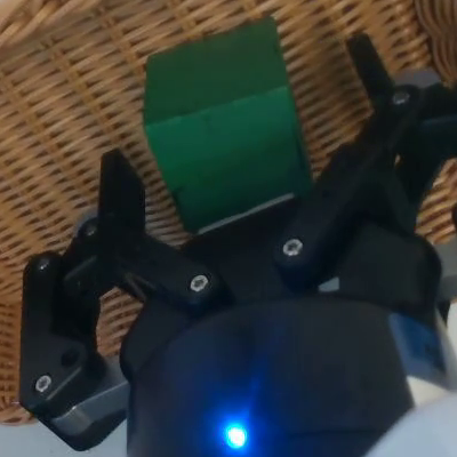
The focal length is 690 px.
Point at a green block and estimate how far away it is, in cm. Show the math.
Pixel: (225, 134)
Edges: (151, 151), (294, 105)
Size in pixels = sqrt((294 - 151)**2 + (151 - 105)**2) = 150 px
True size ~ 4.9 cm
Distance from the camera = focal length * true size / size in pixels = 690 * 4.9 / 150 = 22.5 cm
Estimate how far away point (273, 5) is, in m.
0.257
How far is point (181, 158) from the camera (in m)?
0.234
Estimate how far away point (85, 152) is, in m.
0.300
